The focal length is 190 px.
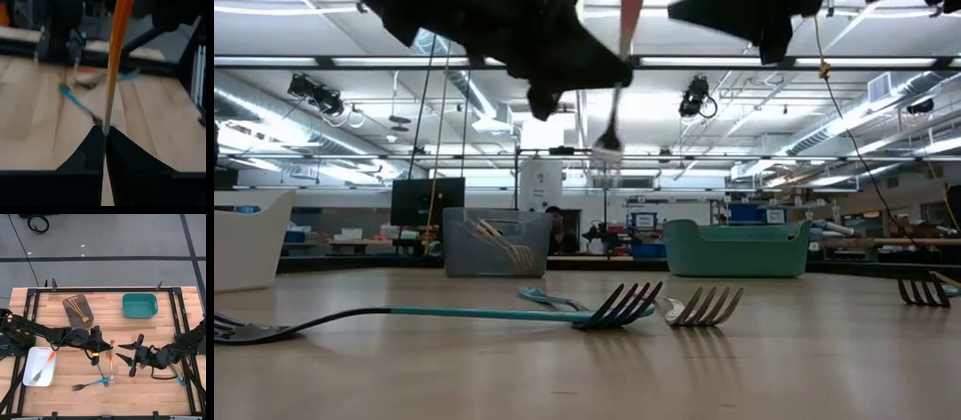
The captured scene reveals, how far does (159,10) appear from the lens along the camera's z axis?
0.559 feet

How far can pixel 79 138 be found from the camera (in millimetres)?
328

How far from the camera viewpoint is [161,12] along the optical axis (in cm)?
17.1

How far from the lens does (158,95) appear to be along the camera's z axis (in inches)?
19.23

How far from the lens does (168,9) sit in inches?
6.58

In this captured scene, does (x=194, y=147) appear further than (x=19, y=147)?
Yes

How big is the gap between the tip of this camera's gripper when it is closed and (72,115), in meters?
0.265

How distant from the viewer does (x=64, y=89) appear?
42.4cm

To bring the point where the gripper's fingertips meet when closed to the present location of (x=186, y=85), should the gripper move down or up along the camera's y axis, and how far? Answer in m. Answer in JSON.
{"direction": "up", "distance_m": 0.070}

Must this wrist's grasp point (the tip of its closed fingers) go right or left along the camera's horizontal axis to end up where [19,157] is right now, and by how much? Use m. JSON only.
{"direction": "left", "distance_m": 0.131}

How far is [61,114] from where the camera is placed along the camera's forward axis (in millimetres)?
363

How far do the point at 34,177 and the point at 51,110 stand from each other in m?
0.344

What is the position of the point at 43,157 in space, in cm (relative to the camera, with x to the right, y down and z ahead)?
(-9.4, 8.5, 28.4)

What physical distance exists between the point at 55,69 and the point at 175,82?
350 mm

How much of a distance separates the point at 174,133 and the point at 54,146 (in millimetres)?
245

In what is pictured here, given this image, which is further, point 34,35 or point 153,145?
point 34,35

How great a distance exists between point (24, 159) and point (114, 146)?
0.790 feet

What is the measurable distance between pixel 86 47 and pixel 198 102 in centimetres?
36.7

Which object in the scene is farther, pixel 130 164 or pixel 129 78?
pixel 129 78

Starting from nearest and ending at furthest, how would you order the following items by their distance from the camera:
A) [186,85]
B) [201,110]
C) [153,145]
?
[153,145] < [201,110] < [186,85]

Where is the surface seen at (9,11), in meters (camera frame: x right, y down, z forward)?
(-1.229, -1.200, 2.342)

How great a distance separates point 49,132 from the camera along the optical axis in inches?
12.72

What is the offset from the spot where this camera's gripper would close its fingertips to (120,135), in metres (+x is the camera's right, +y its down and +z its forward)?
(0.006, -0.004, -0.019)

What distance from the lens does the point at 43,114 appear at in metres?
0.352

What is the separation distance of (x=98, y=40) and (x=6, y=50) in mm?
320

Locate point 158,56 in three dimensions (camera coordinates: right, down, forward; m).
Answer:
(0.194, -0.163, 0.666)

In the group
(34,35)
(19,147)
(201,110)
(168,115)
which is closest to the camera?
(19,147)
